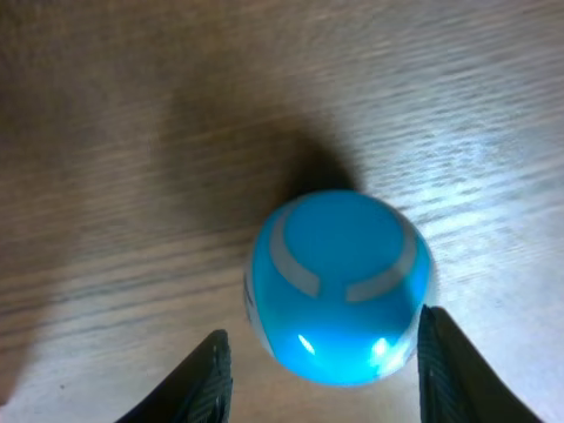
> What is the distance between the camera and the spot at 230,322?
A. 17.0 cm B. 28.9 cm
A. 17.0 cm
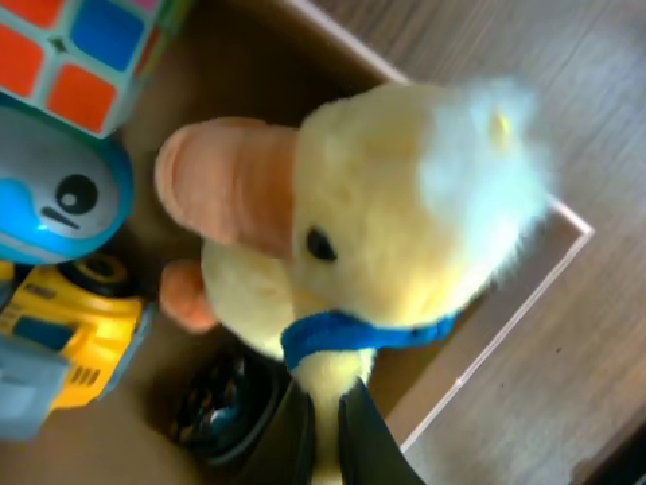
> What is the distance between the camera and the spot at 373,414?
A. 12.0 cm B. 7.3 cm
B. 7.3 cm
